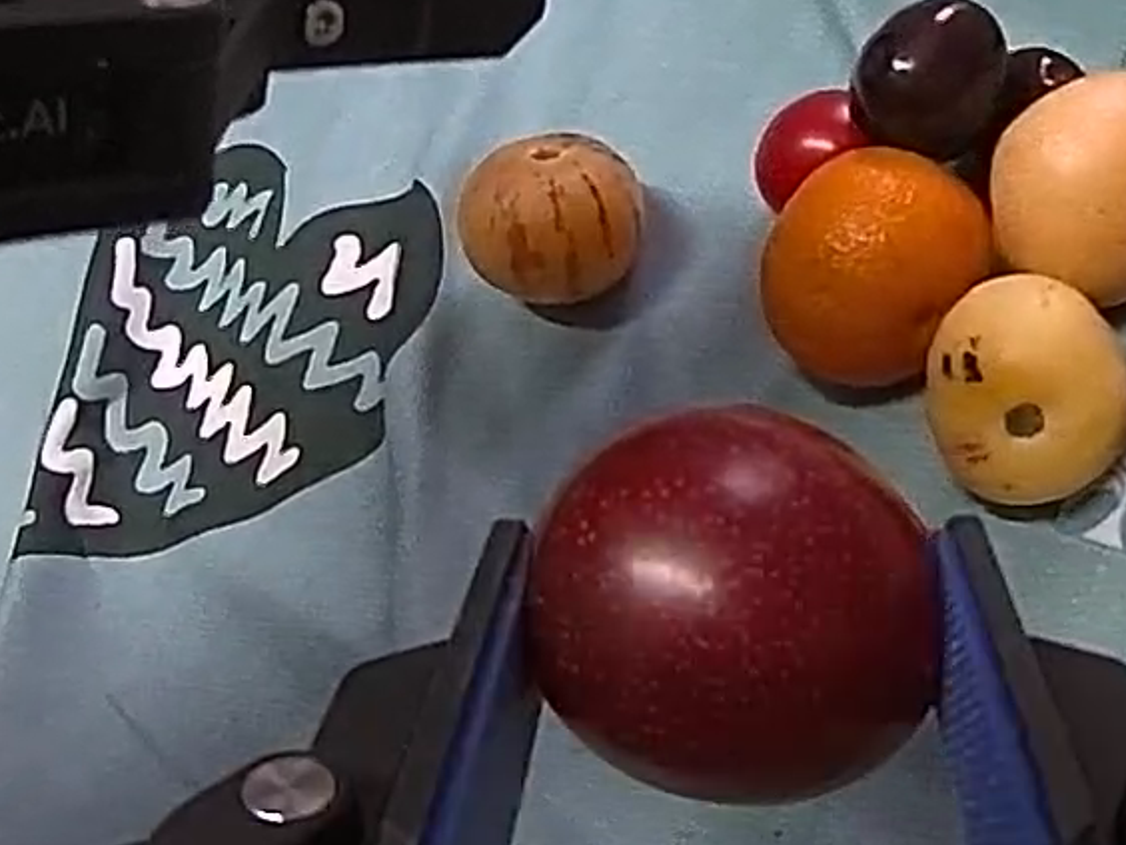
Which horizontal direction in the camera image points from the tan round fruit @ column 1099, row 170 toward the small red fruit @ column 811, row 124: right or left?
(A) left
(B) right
(A) left
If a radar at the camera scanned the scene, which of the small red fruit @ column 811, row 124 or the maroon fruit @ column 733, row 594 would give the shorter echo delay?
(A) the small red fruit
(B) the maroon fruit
(B) the maroon fruit
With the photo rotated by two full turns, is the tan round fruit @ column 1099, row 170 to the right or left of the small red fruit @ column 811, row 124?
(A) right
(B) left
(A) right
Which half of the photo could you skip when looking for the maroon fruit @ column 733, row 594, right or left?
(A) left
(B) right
(A) left
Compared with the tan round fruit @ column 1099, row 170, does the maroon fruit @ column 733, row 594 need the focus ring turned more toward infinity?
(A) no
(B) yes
(A) no
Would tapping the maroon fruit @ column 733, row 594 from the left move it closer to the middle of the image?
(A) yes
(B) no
(B) no
